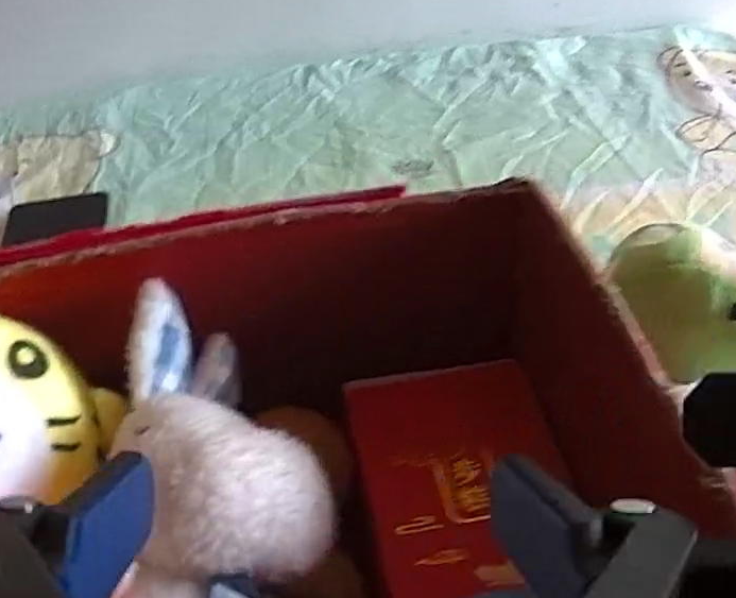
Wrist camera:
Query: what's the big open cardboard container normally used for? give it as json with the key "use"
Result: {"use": "storing or carrying things"}
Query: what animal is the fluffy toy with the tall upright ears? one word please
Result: rabbit
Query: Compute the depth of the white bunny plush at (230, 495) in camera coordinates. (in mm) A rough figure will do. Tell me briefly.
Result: Looks like 216mm.
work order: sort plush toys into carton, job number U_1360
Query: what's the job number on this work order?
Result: the job number is U_1360.
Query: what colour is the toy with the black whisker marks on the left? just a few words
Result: mostly yellow
